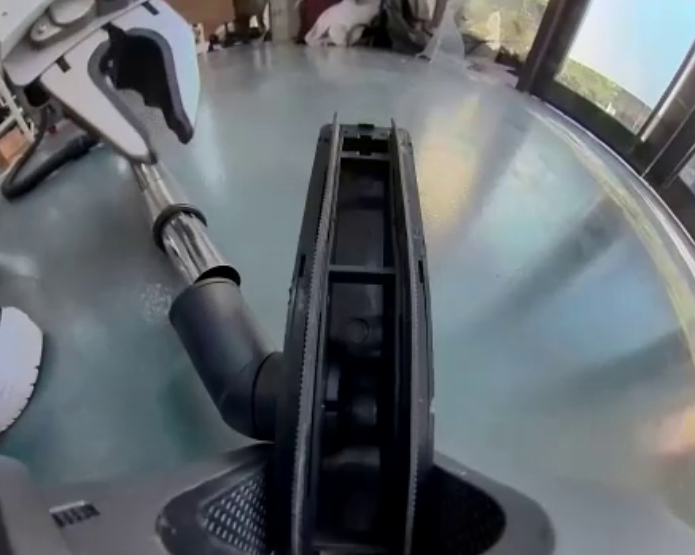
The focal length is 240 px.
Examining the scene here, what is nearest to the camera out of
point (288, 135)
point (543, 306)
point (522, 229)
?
point (543, 306)

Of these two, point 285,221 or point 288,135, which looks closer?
point 285,221

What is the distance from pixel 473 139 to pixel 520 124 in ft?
1.07

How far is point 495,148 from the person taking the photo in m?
0.36

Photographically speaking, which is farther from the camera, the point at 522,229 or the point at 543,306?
the point at 522,229

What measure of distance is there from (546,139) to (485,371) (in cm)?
69.4

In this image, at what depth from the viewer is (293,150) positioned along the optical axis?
287mm

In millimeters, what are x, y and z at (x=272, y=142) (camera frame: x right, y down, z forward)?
(-97, -181, 301)

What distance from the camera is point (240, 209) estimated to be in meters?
0.22

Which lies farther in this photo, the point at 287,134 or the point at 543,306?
the point at 287,134

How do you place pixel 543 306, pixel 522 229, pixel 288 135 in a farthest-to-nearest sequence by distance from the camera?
pixel 288 135 → pixel 522 229 → pixel 543 306

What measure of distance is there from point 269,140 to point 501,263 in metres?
0.32

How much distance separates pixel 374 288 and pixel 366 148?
0.267 ft

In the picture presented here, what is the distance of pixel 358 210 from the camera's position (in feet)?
0.37

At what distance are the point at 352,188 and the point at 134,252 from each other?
23.3 centimetres

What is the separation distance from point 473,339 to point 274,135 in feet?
1.13

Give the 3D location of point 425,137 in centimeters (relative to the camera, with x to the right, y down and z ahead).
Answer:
(11.5, -21.6, 34.2)

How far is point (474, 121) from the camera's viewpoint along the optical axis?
440 millimetres

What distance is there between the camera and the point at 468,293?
188mm

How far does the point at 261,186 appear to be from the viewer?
24.1 cm

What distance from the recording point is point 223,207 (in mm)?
224

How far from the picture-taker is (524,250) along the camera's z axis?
22.0 centimetres

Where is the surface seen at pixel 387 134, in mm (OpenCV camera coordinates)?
(21, -81, 128)
